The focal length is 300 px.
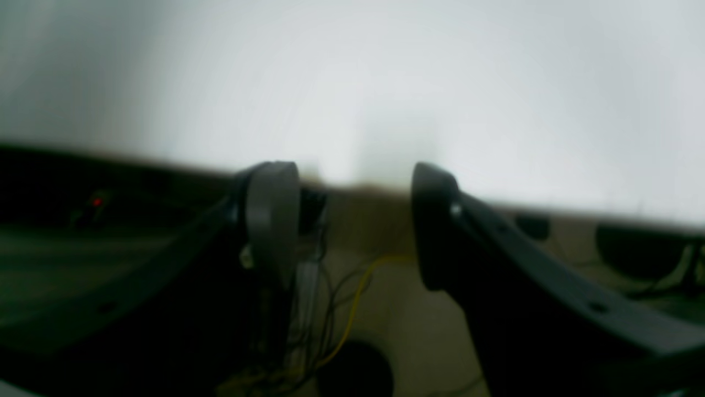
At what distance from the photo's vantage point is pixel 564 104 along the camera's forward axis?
0.138 m

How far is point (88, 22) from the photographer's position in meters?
0.174

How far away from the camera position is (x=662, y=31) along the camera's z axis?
0.441 feet

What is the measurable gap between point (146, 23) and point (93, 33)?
0.035m

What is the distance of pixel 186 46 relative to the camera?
0.165m

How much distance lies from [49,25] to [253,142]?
154 millimetres

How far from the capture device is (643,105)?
0.436 feet

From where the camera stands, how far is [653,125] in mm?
132

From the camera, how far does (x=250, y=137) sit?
15.6cm

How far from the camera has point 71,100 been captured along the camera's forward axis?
0.172 meters

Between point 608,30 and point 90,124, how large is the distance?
0.889 feet

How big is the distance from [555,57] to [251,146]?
15.4 cm

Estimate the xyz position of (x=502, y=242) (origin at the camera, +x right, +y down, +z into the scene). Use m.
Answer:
(0.034, 0.010, 0.069)

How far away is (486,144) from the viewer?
0.471 ft

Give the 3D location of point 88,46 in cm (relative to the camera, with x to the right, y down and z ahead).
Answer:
(-15.4, -8.9, 17.3)

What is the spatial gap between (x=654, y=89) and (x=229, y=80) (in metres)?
0.202

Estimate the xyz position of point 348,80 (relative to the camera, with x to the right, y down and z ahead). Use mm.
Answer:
(-3, -60, 154)

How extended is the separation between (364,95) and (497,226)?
0.336 feet
